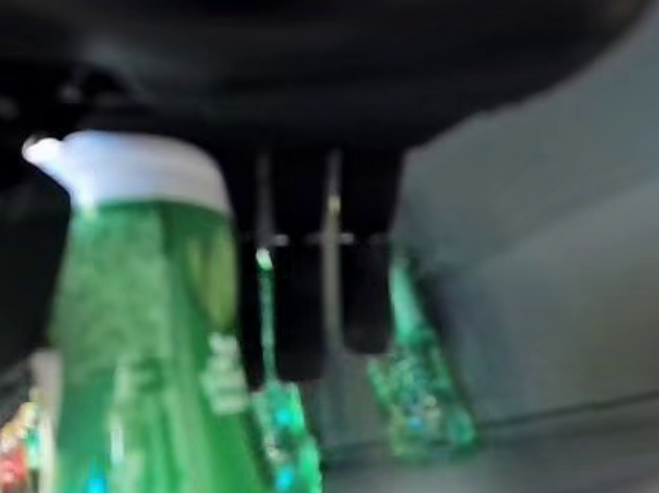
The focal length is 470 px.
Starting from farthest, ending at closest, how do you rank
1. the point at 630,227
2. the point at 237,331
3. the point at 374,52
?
the point at 630,227 > the point at 237,331 > the point at 374,52

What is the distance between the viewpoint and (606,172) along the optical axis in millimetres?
303

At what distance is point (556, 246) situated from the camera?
330 millimetres

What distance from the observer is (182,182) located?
0.259 feet

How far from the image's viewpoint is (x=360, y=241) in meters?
0.118

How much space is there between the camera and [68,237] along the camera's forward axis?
0.068 m

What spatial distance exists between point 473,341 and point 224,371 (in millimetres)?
329

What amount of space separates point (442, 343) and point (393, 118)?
350 mm

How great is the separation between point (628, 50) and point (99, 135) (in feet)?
1.042

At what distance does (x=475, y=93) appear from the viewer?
6.4 centimetres

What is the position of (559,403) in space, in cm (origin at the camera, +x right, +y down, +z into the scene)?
(15.7, 10.8, 33.8)

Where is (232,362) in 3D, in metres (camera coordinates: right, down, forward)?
(-0.018, 0.021, 0.084)

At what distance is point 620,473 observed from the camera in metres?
0.184

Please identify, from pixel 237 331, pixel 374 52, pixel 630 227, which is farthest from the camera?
pixel 630 227

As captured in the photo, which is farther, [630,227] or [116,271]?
[630,227]

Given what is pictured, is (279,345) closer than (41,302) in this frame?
No

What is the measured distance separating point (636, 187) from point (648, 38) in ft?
0.277

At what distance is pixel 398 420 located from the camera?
1.200ft

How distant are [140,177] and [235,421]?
0.045 metres

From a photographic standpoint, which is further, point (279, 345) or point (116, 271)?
point (279, 345)

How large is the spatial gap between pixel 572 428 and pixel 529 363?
0.047m

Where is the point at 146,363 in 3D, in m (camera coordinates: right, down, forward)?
(-0.029, 0.019, 0.073)

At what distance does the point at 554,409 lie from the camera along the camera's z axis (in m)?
0.339
